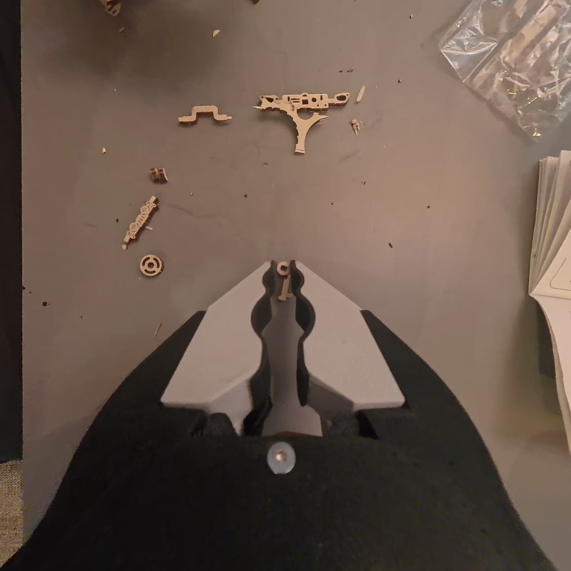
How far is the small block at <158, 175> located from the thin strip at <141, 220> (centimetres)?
3.0 cm.
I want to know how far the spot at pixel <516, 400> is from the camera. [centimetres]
15.5 cm.
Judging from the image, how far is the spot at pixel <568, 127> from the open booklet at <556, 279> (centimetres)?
10.3 cm.
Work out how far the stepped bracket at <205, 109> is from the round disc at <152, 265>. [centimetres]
10.2 cm.
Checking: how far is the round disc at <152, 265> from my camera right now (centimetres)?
15.3 cm.
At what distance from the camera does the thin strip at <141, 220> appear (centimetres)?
15.0 cm.
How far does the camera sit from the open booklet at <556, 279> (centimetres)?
14.9 cm.
